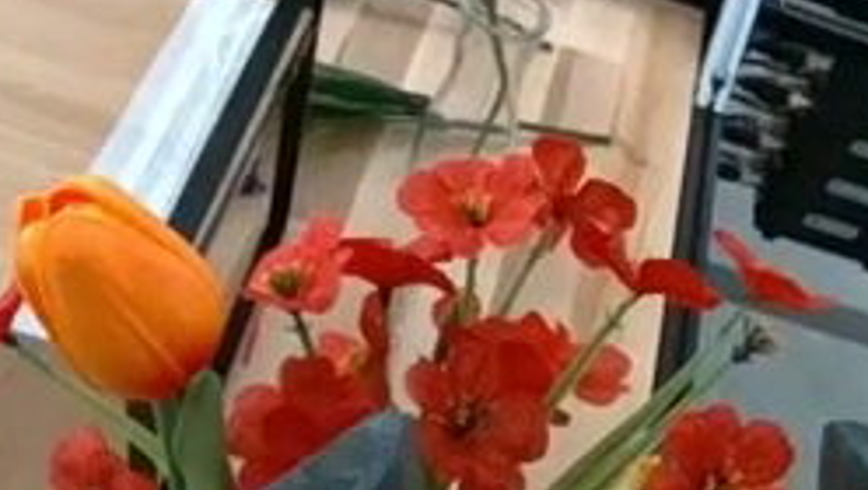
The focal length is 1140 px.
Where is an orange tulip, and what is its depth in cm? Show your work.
Position in the image: (120, 288)
Edge pixels: (24, 199), (197, 372)
Size in the image = sqrt((197 - 24)^2 + (372 - 199)^2) = 245 px
True size ≈ 4.5 cm
Distance = focal length * true size / size in the image = 1140 * 4.5 / 245 = 20.9 cm
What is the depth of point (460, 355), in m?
0.257
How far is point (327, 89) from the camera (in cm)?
66.3
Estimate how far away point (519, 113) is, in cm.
71.0
